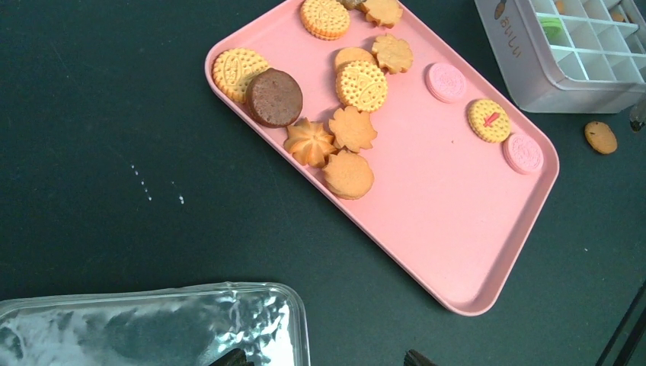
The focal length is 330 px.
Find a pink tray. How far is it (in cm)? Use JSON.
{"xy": [447, 211], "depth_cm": 28.8}
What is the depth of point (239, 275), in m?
0.227
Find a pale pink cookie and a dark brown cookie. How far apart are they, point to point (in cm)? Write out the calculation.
Pale pink cookie: pixel (521, 149), depth ~ 33.0 cm
Dark brown cookie: pixel (274, 94), depth ~ 25.0 cm
Difference in the image plane ~ 23.7 cm
Depth difference = 33.0 - 25.0 = 8.0 cm
Straight-line distance = sqrt(difference in the image plane**2 + depth difference**2) = sqrt(23.7**2 + 8.0**2) = 25.0 cm
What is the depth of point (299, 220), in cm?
25.1
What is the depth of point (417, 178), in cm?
29.1
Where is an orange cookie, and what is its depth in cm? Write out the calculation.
Pixel: (391, 49)
Edges: (373, 46), (411, 62)
Size in the image = sqrt((411 - 373)**2 + (62 - 46)**2) = 41 px
Real size ~ 4.0 cm
Distance from the camera = focal length * real size / size in the image = 330 * 4.0 / 41 = 32.2 cm
